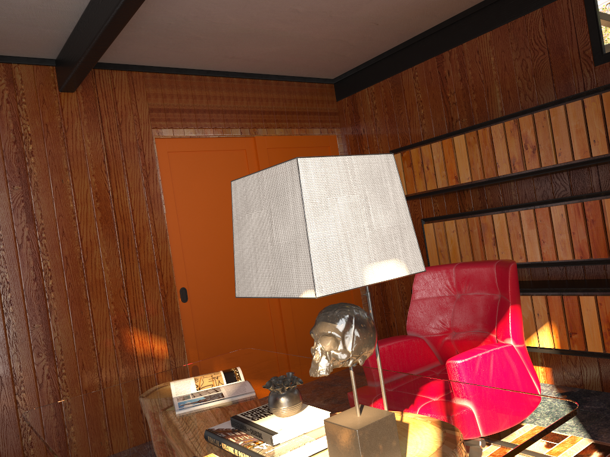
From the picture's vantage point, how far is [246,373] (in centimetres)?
238

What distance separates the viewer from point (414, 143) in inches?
148

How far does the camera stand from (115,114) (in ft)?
11.8

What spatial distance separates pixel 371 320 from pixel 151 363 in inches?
108

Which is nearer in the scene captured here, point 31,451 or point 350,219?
point 350,219

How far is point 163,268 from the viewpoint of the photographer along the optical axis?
12.1ft

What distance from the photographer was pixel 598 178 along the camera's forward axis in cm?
308

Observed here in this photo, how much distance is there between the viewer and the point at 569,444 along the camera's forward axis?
2596 mm

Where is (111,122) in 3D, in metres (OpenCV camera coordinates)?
(-1.32, -0.72, 3.59)

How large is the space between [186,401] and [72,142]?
7.04 feet

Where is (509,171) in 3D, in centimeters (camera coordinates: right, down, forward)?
(123, -35, 319)

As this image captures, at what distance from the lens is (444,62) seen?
3.85 metres

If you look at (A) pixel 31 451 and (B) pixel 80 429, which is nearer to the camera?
(B) pixel 80 429

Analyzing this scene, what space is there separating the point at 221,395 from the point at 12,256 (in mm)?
1884

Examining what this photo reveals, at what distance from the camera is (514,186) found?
11.5 ft

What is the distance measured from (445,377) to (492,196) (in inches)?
65.4

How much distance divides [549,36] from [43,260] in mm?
3391

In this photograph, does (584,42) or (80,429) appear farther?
(584,42)

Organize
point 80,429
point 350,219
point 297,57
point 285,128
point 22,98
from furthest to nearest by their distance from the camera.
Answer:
point 285,128 → point 297,57 → point 22,98 → point 80,429 → point 350,219

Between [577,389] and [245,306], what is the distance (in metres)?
2.35

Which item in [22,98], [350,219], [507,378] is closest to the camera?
[350,219]

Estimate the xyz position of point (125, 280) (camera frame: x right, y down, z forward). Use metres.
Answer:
(-1.20, 0.35, 3.54)

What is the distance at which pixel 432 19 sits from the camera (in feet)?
12.2
